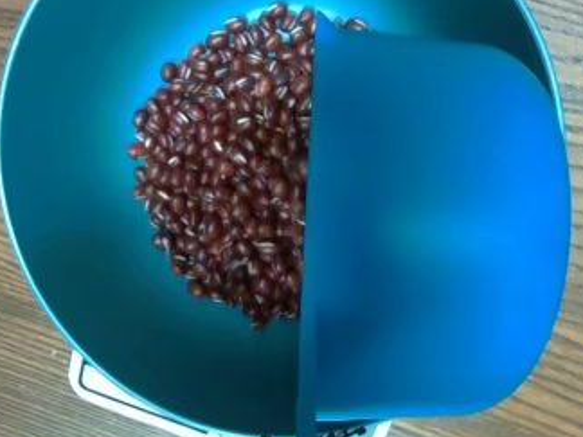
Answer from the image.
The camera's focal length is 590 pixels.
1. Could you estimate how far the spot at (242, 400) is from the camera in centimeters? Return JSON.
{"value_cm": 19.5}
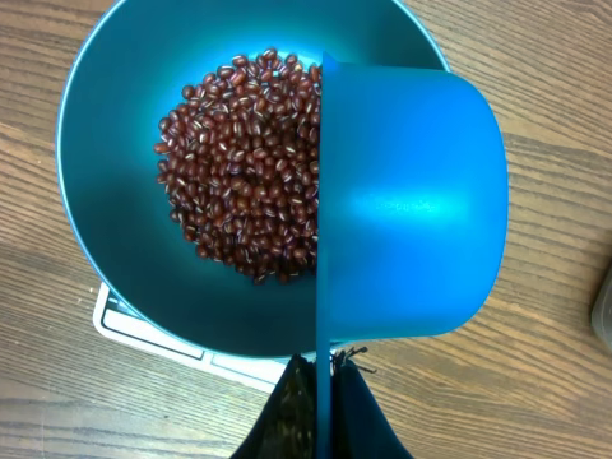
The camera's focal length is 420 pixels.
2. Could you estimate how far the spot at (267, 177) is from the camera in centimeters? Return JSON.
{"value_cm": 20.7}
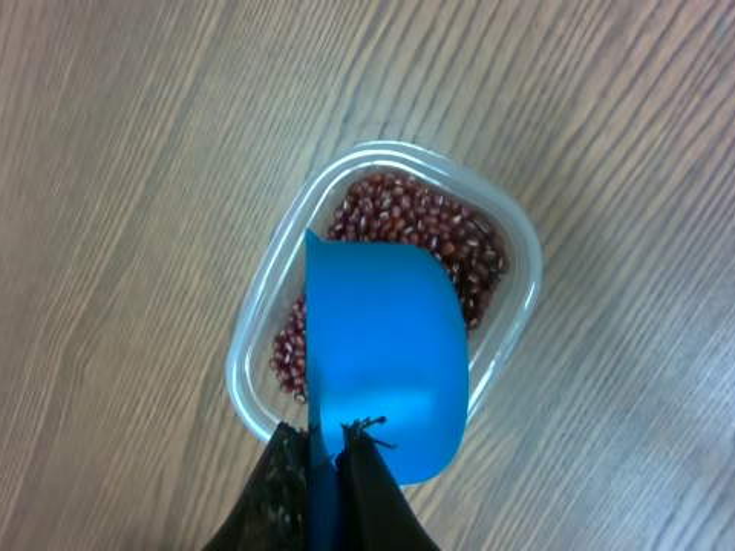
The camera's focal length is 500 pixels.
3. Could you estimate how far the spot at (245, 398) is from the camera in centimeters? Return JSON.
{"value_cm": 24.3}
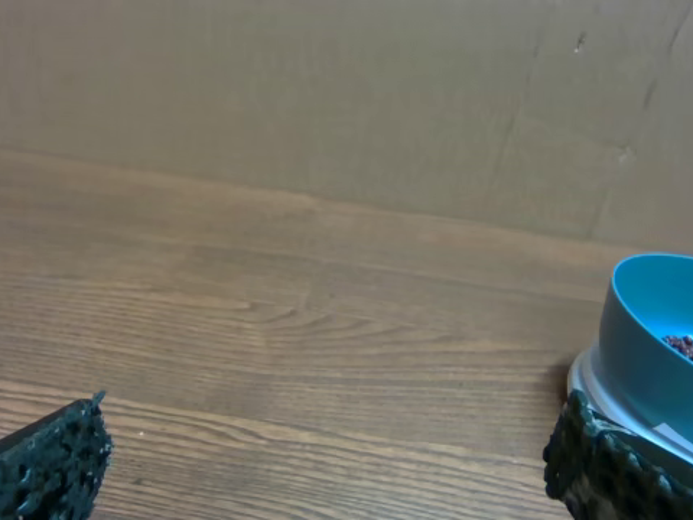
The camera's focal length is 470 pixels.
4. Could you estimate how far the spot at (374, 130) is from the camera in centimeters? Return JSON.
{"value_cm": 56.8}
